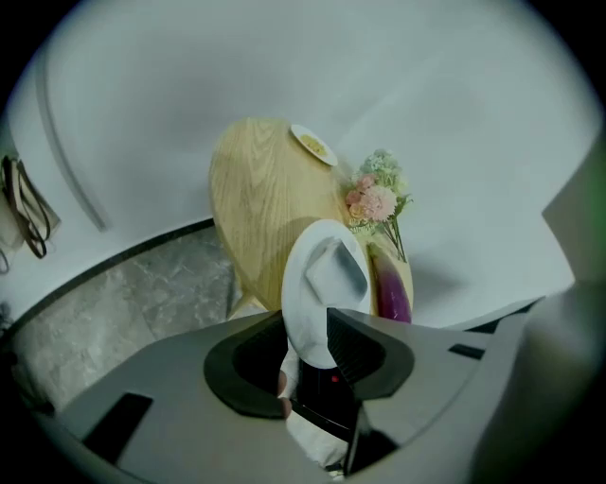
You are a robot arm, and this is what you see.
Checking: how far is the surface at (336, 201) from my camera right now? ~26.8 centimeters
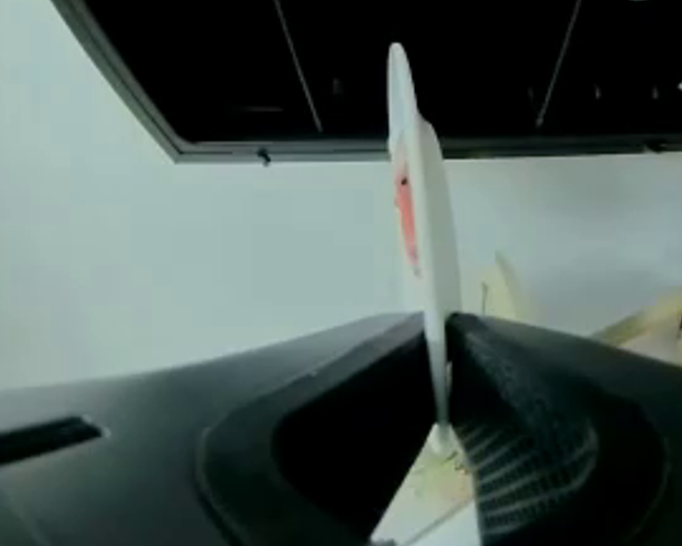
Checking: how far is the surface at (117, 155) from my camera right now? ~90.5 centimeters
